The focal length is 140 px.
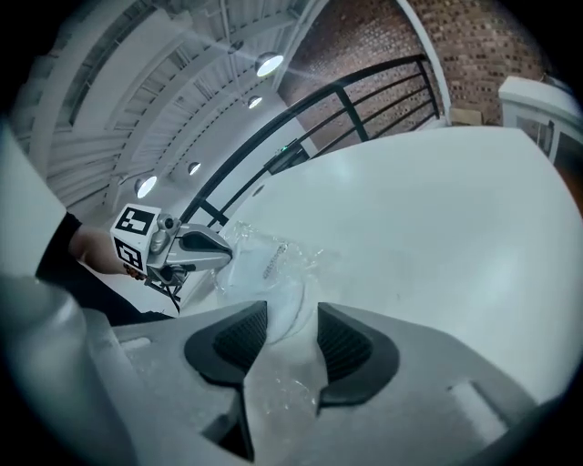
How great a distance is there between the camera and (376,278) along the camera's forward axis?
9.8cm

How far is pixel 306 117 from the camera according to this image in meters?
4.122

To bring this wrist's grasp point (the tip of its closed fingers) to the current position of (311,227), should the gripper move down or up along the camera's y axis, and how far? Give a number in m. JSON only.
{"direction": "up", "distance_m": 0.062}

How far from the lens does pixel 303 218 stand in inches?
8.40

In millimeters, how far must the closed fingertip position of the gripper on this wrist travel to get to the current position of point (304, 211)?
152

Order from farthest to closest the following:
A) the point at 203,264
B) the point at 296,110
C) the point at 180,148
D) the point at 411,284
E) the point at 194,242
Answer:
the point at 180,148
the point at 296,110
the point at 194,242
the point at 203,264
the point at 411,284

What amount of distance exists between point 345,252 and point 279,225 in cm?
14.6

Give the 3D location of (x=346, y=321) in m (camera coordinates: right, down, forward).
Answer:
(0.031, 0.050, 0.068)

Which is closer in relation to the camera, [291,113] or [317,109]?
[291,113]

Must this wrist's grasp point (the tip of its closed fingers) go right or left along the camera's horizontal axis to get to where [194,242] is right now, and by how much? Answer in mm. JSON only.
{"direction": "left", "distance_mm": 181}

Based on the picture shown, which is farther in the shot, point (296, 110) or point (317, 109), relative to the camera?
point (317, 109)

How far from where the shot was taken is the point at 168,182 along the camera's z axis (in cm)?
425.5

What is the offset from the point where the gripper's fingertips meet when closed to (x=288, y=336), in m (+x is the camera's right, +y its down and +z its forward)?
(0.003, 0.042, 0.005)

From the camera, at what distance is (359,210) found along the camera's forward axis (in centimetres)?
15.2

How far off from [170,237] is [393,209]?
32.1cm

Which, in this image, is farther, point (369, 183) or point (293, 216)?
point (293, 216)

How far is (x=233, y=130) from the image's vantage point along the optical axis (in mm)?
4295

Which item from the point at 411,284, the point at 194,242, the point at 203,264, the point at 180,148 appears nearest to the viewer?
the point at 411,284

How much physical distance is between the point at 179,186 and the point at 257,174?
19.180 ft

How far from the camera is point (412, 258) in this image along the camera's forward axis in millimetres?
87

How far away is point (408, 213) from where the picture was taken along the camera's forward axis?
0.109 metres

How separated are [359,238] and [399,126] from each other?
10.154 ft

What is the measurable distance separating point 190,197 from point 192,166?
1675mm

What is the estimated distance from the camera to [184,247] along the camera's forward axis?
0.640 ft

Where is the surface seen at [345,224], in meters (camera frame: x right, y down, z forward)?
(0.061, -0.012, 0.154)

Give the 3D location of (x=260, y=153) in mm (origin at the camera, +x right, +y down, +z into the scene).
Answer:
(-1307, -3320, 5079)

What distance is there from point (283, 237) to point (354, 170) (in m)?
0.162
